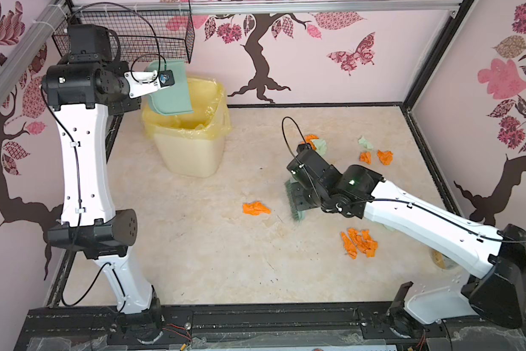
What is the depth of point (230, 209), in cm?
96.1
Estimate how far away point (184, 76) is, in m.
0.83
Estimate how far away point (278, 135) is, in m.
1.14
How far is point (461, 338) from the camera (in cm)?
73.5
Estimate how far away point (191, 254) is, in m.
0.87
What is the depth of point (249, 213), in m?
0.94
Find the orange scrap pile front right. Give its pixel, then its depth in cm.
(354, 241), 87.7 cm
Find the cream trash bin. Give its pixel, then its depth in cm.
(185, 154), 94.5 cm
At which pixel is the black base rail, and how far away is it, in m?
(369, 323), 0.751 m
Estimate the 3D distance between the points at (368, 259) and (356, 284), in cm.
8.1
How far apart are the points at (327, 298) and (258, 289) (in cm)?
18.0
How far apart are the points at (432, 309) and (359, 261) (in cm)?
27.6
